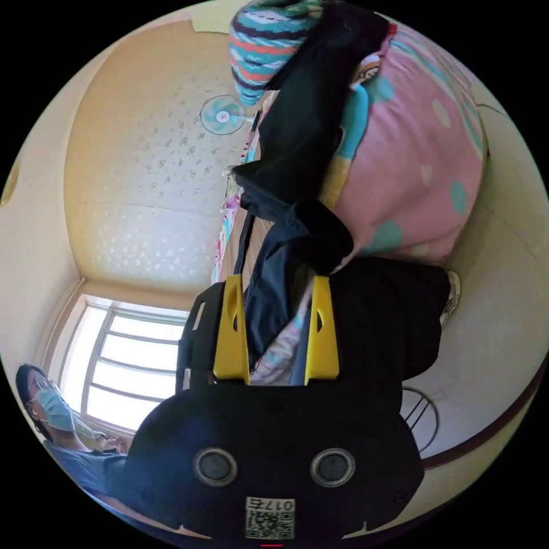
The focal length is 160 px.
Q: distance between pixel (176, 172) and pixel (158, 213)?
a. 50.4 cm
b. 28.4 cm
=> a
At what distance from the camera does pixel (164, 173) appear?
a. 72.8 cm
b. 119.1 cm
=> b
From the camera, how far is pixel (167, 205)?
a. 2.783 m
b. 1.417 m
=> b
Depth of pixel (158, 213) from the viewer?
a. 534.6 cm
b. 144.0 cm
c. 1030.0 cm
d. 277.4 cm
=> b
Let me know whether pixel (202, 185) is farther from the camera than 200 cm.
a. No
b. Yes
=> a
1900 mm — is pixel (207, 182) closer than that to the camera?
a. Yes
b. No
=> a
